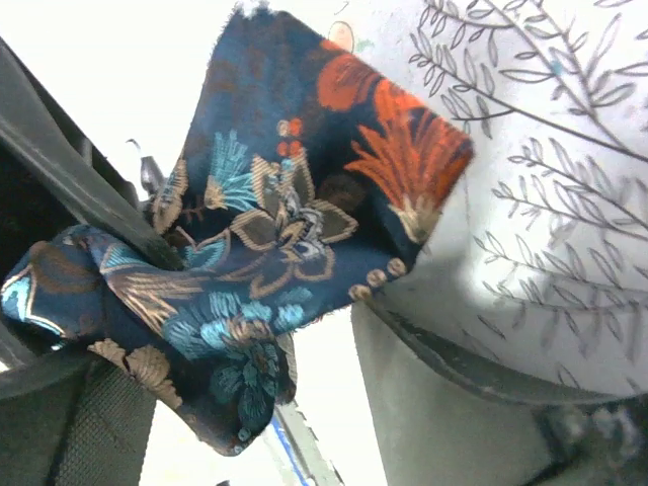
### How far must the arm move sideways so the gripper is aligned with the dark blue floral silk scarf at (x=296, y=210)? Give it in cm. Leave out the unit. Count right as positive.
0.7

### What depth would a depth sensor at the camera report for the dark blue floral silk scarf at (x=296, y=210)? Give it in cm. Leave out the unit.
9.0

